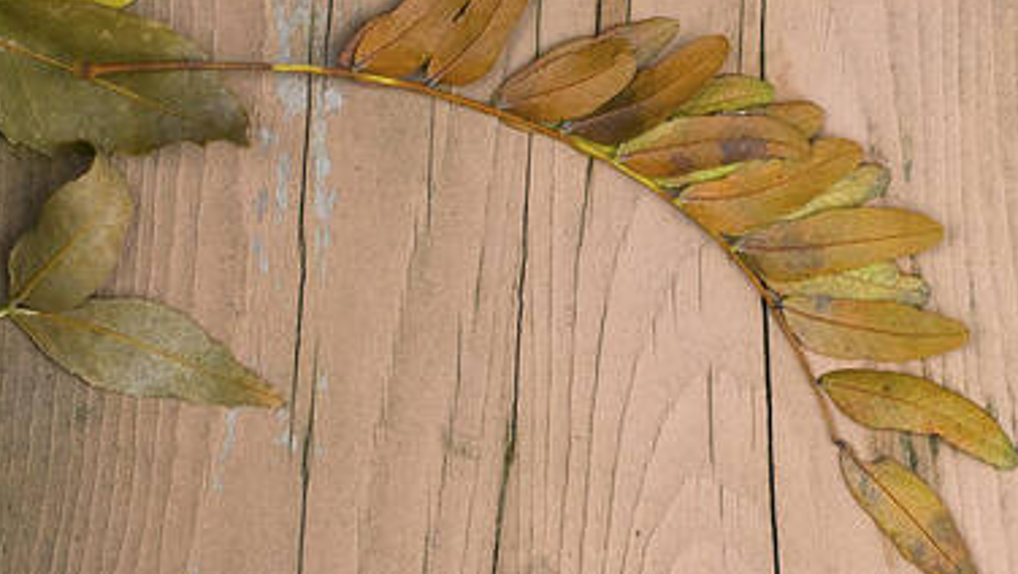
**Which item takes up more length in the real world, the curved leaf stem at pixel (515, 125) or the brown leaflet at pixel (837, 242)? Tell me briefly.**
The curved leaf stem wins.

